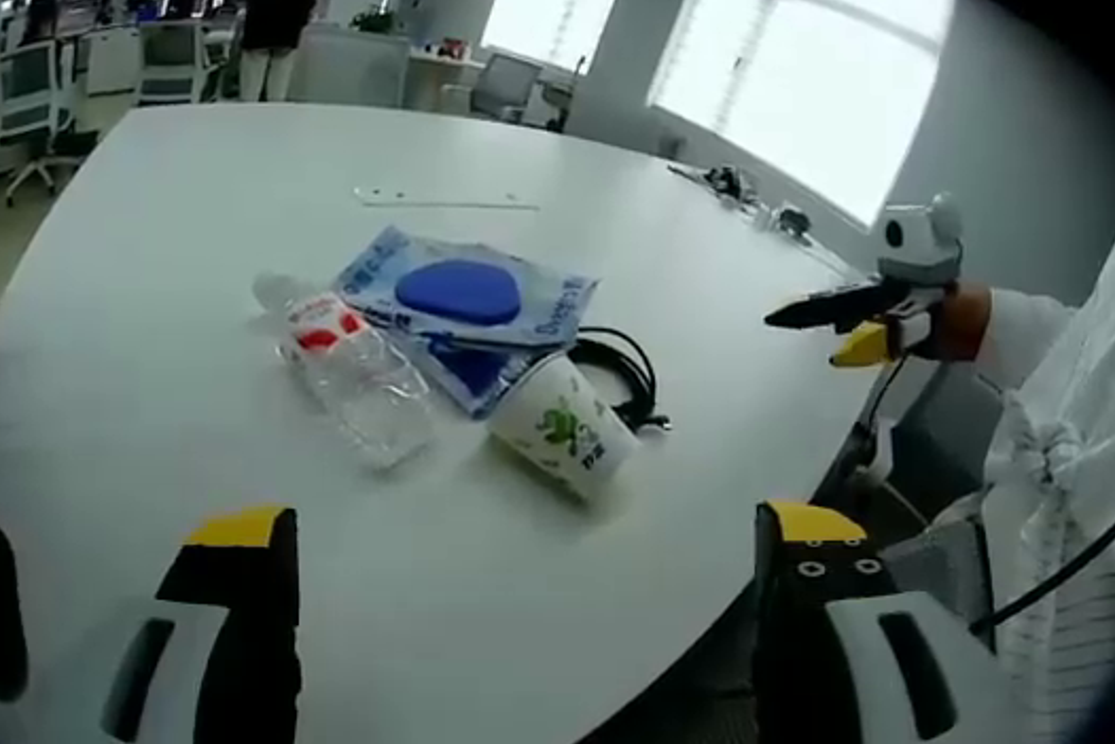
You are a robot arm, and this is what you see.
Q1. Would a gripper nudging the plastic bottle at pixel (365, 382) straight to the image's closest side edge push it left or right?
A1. left

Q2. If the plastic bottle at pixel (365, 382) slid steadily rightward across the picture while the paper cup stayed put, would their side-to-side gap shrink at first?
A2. yes

